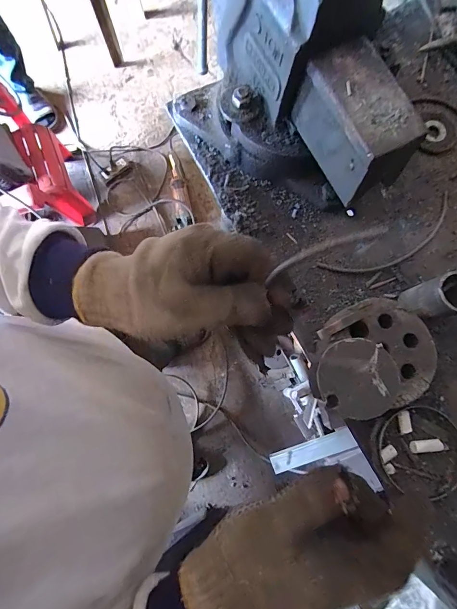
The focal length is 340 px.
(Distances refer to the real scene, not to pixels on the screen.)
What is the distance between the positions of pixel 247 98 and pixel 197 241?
228 millimetres

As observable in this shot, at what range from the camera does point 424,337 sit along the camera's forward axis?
13.35 inches

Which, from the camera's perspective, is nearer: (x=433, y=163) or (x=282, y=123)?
(x=282, y=123)

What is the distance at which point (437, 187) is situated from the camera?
426 millimetres

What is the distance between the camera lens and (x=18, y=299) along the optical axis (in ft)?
0.787

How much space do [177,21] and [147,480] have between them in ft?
6.202

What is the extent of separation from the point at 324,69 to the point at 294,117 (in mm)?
58

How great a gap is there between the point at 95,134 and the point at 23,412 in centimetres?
156.7

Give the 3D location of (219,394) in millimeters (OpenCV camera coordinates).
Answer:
(-32, 325, 1212)

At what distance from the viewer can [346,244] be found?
0.405 m

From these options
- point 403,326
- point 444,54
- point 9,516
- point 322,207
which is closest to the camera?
point 9,516

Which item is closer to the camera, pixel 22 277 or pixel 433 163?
pixel 22 277

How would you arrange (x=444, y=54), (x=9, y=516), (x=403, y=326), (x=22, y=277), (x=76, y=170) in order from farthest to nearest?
(x=76, y=170) → (x=444, y=54) → (x=403, y=326) → (x=22, y=277) → (x=9, y=516)

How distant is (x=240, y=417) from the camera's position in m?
1.222

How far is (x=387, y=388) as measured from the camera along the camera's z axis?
0.298 meters

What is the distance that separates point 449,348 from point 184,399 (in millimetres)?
962

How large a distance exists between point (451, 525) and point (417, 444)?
8.9cm

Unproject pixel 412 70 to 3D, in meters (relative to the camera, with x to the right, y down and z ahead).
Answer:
(0.249, -0.318, 0.456)

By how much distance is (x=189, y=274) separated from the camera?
219 mm

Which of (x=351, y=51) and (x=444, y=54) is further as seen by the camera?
(x=444, y=54)

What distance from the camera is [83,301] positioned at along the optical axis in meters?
0.233

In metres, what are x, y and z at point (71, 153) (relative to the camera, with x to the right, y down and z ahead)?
(-0.650, -0.624, 1.389)

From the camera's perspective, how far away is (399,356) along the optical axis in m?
0.336
